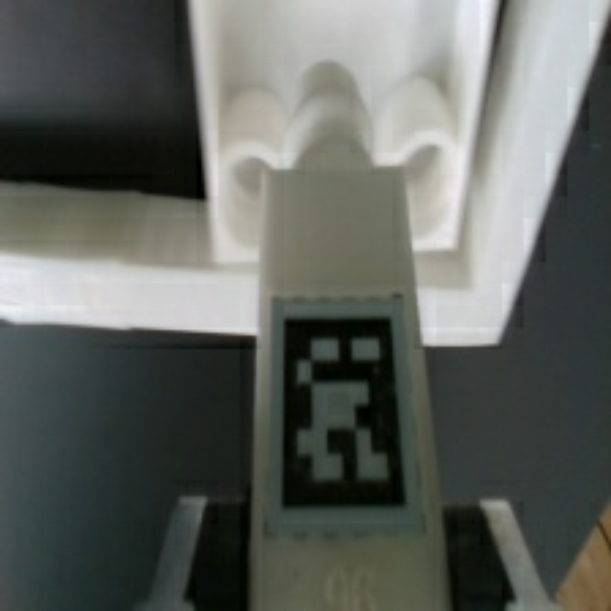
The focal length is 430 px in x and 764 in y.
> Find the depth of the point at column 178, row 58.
about 18.1 cm
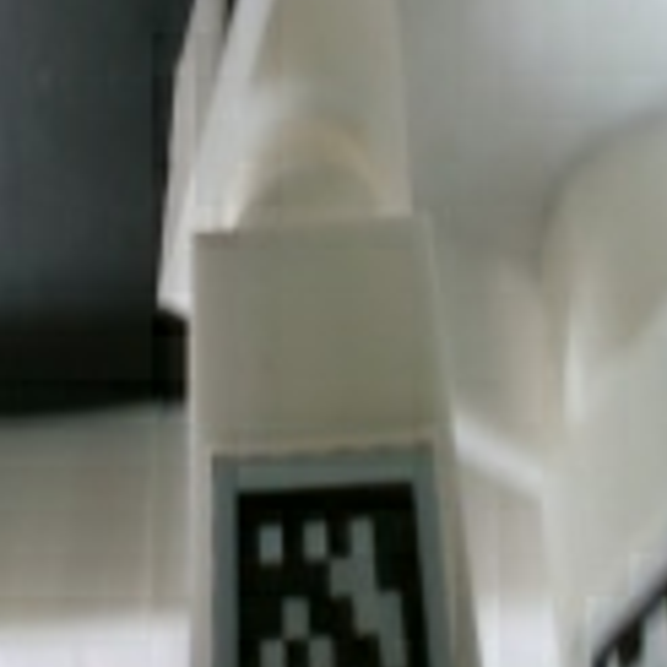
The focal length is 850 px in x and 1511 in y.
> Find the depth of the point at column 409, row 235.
about 8.8 cm
